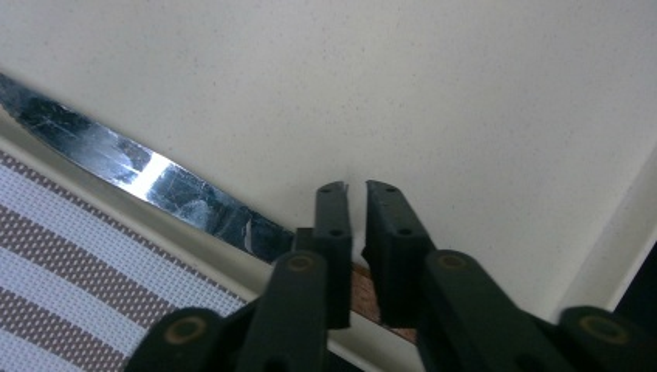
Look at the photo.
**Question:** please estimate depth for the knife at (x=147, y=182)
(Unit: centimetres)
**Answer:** 12.3 centimeters

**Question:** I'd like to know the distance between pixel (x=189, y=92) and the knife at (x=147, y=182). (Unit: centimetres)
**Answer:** 3.6 centimeters

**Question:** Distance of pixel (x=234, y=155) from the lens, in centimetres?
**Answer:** 12.7 centimeters

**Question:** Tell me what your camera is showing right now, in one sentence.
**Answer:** My black gripper is over a speckled off-white tray that holds a shiny metal knife with a brown handle, and a brown and white striped woven material lies at the lower left.

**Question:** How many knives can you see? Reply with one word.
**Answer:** One

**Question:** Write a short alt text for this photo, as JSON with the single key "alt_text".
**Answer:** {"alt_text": "A robot gripper above a knife lying along the edge of a pale tray, beside a striped woven fabric"}

